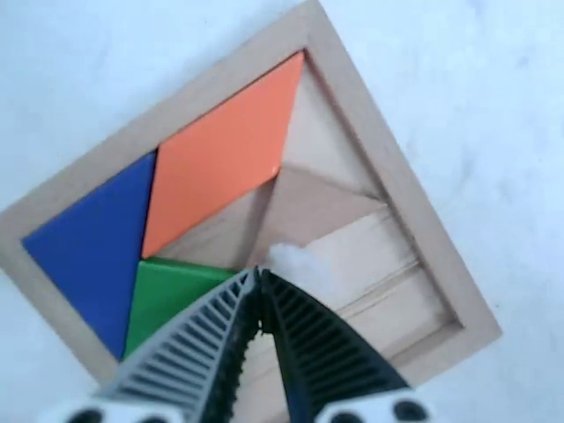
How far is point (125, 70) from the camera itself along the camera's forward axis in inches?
4.75

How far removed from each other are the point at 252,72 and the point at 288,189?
0.037 m

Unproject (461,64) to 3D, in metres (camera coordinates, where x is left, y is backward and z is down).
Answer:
(-0.056, -0.125, -0.046)

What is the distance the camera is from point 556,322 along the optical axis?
0.141 m

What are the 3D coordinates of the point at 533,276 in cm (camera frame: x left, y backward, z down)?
(-8.7, -13.8, 2.2)

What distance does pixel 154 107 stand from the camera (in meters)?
0.121

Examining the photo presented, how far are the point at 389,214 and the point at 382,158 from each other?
0.74 inches

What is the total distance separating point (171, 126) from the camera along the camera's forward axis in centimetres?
12.2

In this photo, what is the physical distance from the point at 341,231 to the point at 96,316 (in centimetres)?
8.4

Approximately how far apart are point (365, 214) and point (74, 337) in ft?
0.346

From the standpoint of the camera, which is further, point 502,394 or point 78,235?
point 502,394

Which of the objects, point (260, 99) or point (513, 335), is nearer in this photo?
point (260, 99)

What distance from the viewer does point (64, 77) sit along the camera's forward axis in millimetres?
120

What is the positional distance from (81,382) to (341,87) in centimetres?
13.2

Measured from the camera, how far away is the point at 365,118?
0.125 metres

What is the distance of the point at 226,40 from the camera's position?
4.74 inches

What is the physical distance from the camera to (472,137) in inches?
5.09

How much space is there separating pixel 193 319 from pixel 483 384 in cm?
11.0

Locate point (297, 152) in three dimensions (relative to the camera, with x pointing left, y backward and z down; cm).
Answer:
(-0.5, -12.6, -1.9)

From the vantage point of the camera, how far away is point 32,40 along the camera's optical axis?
4.65 inches
